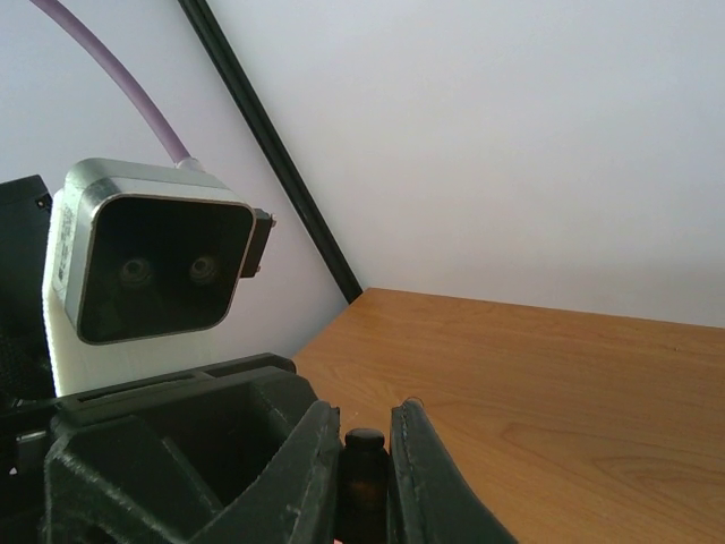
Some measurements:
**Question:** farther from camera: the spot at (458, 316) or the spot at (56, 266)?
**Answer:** the spot at (458, 316)

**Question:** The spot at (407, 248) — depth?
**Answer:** 72.5 cm

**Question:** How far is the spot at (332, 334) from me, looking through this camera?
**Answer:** 78.8 cm

